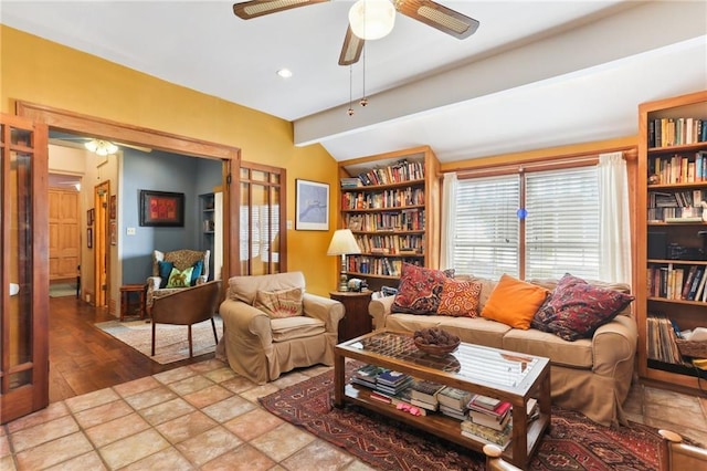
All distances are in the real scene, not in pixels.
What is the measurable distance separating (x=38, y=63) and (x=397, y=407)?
11.3 feet

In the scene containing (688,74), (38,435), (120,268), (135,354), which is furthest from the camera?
(120,268)

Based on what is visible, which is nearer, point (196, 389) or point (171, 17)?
point (171, 17)

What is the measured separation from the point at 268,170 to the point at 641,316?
3794 mm

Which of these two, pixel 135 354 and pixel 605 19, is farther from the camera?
pixel 135 354

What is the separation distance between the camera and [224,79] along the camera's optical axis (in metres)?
3.11

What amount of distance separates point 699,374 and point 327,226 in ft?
12.4

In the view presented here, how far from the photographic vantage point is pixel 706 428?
2115 mm

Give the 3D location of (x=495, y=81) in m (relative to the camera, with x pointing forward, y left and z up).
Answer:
(2.65, -1.09, 1.19)

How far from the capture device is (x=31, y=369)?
2355 millimetres

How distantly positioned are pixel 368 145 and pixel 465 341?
2589 millimetres

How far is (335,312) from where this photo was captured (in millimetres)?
3193

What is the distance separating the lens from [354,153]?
4.53m

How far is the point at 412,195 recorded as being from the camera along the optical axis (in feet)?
13.7

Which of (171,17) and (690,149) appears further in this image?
(690,149)

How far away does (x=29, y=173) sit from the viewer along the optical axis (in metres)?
2.38

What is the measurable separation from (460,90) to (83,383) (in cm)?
390

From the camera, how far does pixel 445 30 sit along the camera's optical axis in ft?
5.92

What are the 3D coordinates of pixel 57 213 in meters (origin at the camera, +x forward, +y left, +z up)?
(8.02, 6.87, 0.50)

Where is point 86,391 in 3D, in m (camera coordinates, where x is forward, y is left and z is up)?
(2.64, 2.05, -1.20)

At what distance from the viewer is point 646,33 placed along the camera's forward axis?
6.78 feet

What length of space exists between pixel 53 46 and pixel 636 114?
4610 millimetres

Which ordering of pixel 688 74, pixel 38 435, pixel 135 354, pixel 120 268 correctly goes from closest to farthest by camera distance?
1. pixel 38 435
2. pixel 688 74
3. pixel 135 354
4. pixel 120 268
